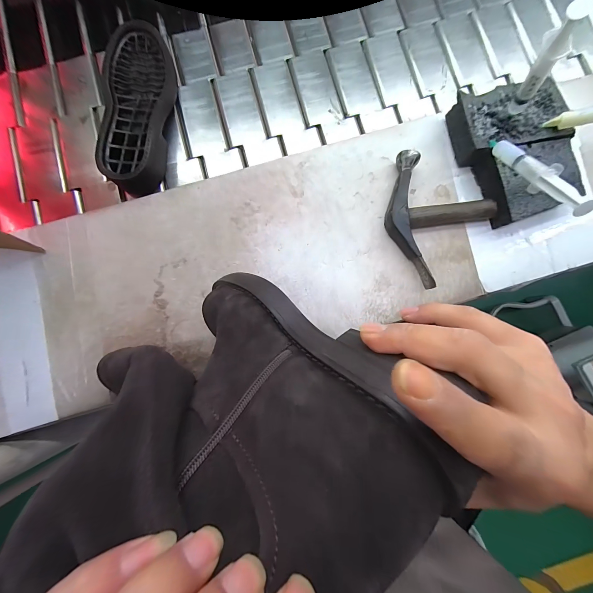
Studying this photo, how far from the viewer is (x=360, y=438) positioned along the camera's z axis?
0.373 feet

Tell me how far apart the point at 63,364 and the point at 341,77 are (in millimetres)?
568

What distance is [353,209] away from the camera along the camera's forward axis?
0.34 meters

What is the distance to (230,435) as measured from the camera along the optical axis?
13.1 cm

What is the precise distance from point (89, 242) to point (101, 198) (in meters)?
0.11

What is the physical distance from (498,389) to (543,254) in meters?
0.32

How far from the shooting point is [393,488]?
0.10 meters

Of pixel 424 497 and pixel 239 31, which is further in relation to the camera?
pixel 239 31

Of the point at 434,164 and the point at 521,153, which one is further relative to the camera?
the point at 434,164

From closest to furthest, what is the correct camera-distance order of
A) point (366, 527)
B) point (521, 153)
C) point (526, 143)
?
point (366, 527), point (521, 153), point (526, 143)

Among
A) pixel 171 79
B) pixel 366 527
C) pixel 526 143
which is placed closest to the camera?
pixel 366 527

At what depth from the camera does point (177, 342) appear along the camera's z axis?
312 millimetres

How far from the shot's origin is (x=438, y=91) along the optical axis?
0.41m

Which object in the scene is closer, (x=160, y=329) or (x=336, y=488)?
(x=336, y=488)

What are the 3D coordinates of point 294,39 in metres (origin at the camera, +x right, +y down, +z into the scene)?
(-0.003, -0.422, 0.419)

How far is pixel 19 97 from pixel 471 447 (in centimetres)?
72.0

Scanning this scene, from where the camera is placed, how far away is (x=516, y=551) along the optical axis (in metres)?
1.02

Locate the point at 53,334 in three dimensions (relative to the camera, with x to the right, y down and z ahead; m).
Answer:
(-0.294, 0.046, 0.308)

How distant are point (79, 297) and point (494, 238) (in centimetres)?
53.3

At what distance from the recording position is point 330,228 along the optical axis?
1.088 feet

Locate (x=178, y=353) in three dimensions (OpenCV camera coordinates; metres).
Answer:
(-0.144, 0.069, 0.309)

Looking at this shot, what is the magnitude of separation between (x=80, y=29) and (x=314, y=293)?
0.58 m

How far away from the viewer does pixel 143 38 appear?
16.02 inches
